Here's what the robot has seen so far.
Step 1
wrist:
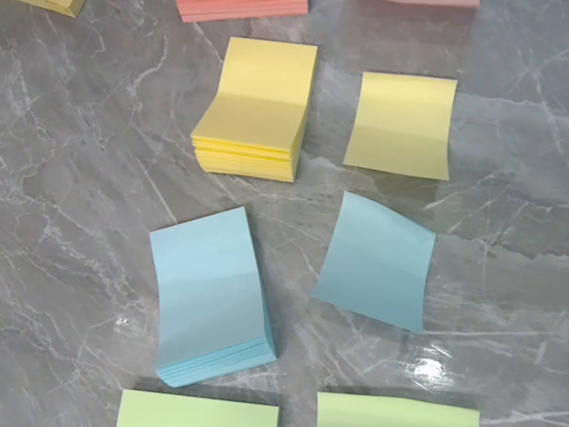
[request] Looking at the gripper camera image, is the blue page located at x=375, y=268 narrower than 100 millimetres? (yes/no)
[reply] Yes
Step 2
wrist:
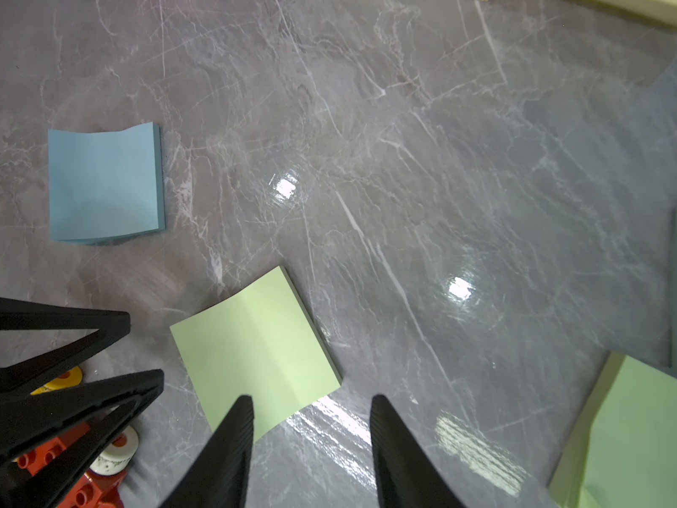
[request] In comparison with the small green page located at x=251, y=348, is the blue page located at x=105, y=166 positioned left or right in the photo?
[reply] left
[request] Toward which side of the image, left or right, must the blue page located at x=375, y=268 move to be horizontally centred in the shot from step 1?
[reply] left
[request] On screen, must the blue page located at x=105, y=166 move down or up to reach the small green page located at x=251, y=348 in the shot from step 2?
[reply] down
